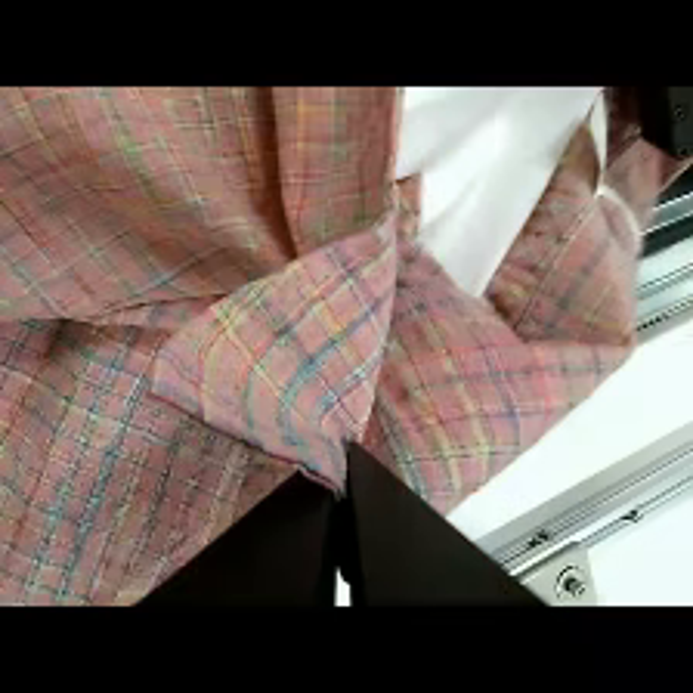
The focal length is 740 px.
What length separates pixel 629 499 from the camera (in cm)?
39.7

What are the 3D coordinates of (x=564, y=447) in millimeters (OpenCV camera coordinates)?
(124, 46, 382)

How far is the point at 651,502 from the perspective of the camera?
401 mm

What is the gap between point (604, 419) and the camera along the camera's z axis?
1.277 feet

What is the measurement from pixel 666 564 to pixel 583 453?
0.299 ft

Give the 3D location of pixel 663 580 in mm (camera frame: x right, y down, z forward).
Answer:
(191, 125, 417)

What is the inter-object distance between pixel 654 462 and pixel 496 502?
0.098m

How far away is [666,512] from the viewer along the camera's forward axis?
411 millimetres

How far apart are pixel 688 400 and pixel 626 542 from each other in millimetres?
86

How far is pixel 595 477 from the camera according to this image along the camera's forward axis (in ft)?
1.287

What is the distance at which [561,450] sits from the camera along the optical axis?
0.382 metres

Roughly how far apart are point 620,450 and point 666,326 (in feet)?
0.235

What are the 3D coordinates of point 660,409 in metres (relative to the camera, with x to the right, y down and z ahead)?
(0.183, 0.028, 0.404)

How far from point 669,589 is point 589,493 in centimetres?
8.7

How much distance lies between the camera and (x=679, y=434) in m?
0.409

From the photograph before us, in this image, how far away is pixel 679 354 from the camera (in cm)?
40.6

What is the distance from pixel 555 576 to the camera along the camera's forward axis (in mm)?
386
